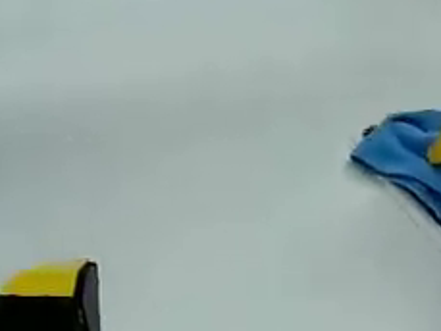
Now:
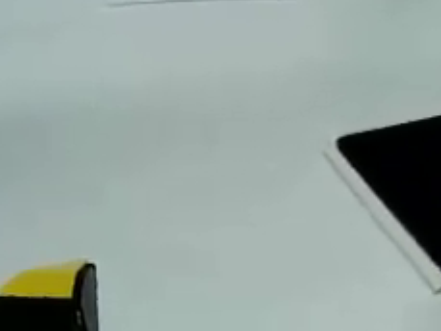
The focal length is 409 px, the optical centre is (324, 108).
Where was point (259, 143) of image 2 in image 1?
[278, 135]
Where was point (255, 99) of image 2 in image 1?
[272, 90]
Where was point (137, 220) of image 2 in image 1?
[158, 215]
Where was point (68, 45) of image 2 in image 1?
[79, 36]
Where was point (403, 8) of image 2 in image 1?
[414, 0]
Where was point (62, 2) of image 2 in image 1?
out of view
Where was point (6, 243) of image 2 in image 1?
[21, 241]
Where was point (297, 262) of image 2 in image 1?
[322, 256]
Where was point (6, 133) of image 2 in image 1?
[18, 127]
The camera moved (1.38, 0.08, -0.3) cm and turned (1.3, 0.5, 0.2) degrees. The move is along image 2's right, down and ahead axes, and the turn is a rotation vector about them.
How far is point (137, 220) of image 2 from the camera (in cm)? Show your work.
In image 1: (158, 215)
Lens distortion: too large to triangulate
Depth: about 23.6 cm
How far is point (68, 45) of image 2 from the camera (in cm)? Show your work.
In image 1: (79, 36)
Lens distortion: too large to triangulate
Depth: about 40.1 cm
